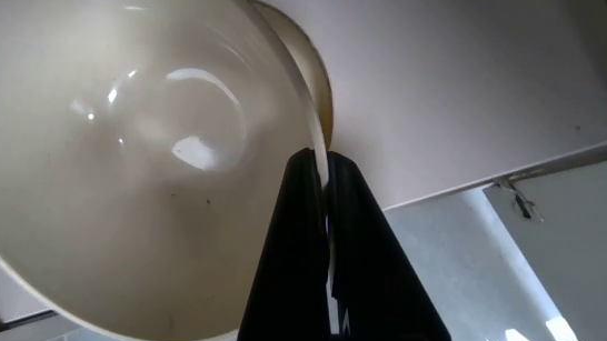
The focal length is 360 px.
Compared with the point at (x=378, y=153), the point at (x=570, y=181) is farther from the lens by 0.043 metres.
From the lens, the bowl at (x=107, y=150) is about 0.199 metres away.
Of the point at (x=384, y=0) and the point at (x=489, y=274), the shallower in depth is the point at (x=384, y=0).
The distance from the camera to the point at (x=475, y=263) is 0.556 metres.
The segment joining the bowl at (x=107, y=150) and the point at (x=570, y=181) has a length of 0.302 metres.
